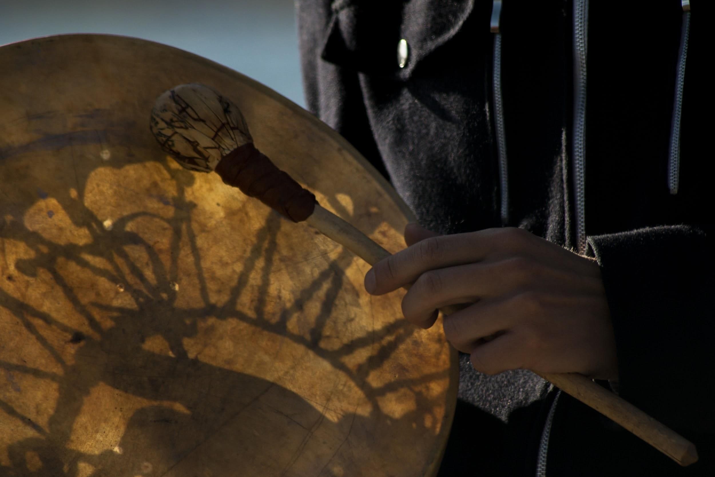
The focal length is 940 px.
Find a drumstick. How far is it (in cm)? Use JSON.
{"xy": [253, 174], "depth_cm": 53.5}
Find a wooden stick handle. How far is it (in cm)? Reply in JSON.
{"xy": [560, 382], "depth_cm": 51.0}
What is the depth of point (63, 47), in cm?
53.6
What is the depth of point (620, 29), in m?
0.59
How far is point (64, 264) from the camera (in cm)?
55.9
